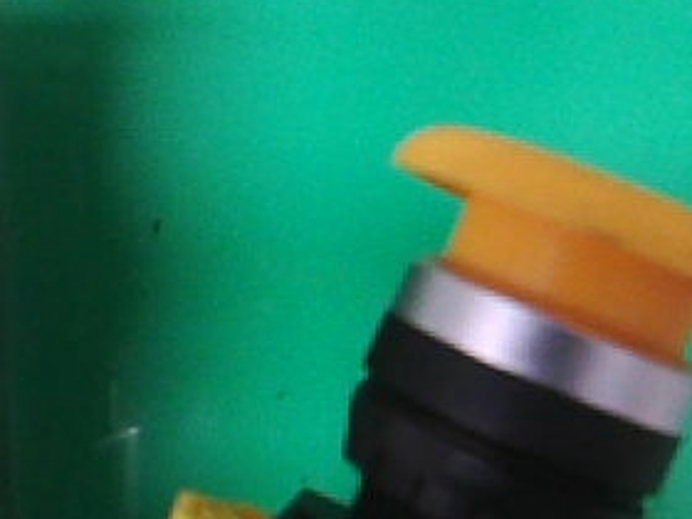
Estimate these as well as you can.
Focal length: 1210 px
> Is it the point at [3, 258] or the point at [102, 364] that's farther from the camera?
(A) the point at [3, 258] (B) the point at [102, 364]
(B)
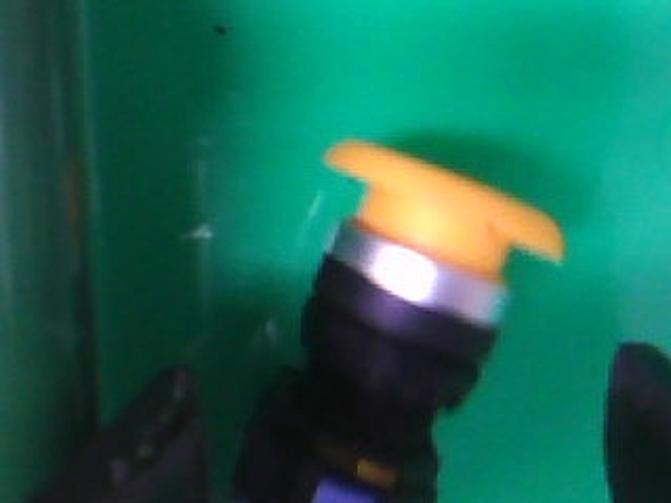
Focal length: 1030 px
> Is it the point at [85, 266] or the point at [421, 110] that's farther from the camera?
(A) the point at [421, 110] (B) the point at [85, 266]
(A)
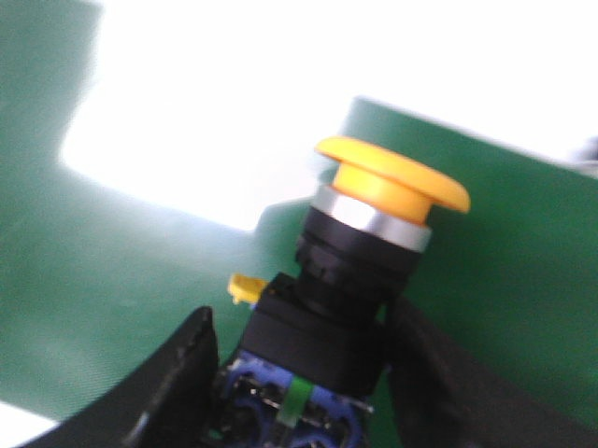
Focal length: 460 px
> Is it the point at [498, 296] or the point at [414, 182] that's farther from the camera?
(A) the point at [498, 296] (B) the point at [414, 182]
(A)
